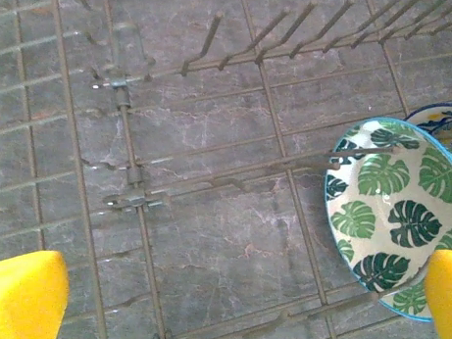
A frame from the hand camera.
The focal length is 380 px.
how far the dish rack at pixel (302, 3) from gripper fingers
317 mm away.
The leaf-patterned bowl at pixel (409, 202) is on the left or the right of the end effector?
For the leaf-patterned bowl at pixel (409, 202), it's right.
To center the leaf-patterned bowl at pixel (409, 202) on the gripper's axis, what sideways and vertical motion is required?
The sideways and vertical offset from the gripper's axis to the leaf-patterned bowl at pixel (409, 202) is 117 mm right and 98 mm down.
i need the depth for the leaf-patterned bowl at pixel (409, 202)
The camera is 276 mm from the leaf-patterned bowl at pixel (409, 202).
